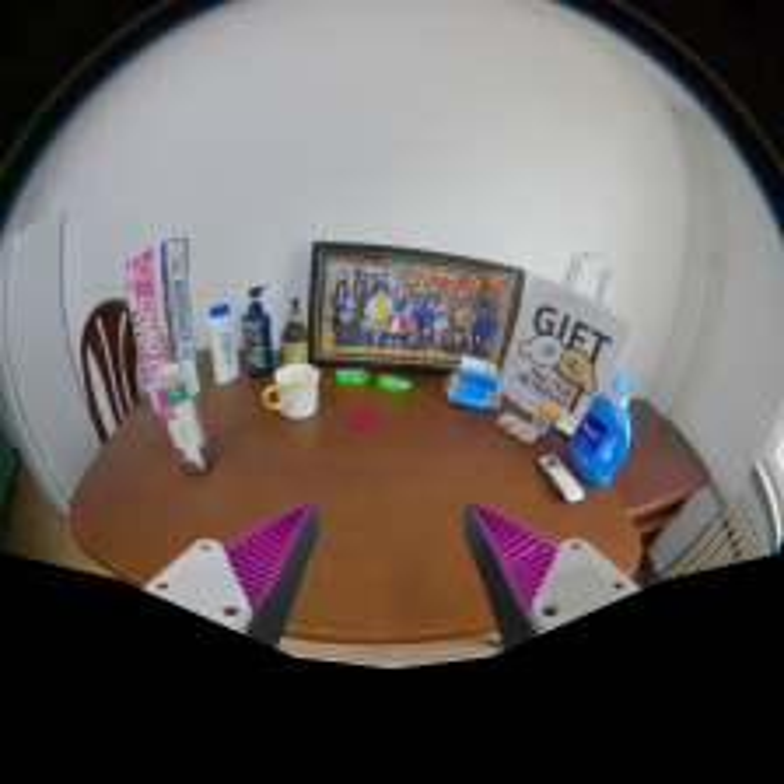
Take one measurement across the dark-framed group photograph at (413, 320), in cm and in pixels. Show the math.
True size: about 33.0 cm
Edge pixels: (410, 370), (419, 251)
Apparent size = sqrt((419 - 410)^2 + (370 - 251)^2) = 119 px
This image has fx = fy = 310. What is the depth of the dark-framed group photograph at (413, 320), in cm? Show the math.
Depth = focal length * true size / apparent size = 310 * 33.0 / 119 = 86.0 cm
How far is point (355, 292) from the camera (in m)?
0.786
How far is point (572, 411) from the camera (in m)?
0.666
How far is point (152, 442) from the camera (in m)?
0.491
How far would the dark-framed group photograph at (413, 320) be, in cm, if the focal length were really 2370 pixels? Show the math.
Depth = focal length * true size / apparent size = 2370 * 33.0 / 119 = 657.2 cm
